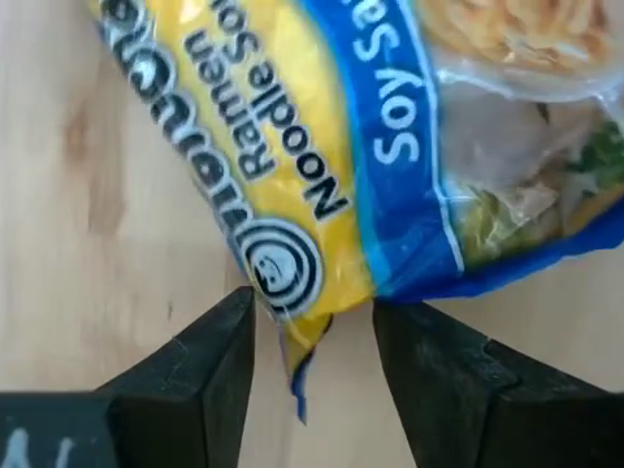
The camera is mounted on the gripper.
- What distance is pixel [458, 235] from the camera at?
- around 3.6 inches
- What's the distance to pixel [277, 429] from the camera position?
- around 5.3 inches
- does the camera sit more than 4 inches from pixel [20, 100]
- yep
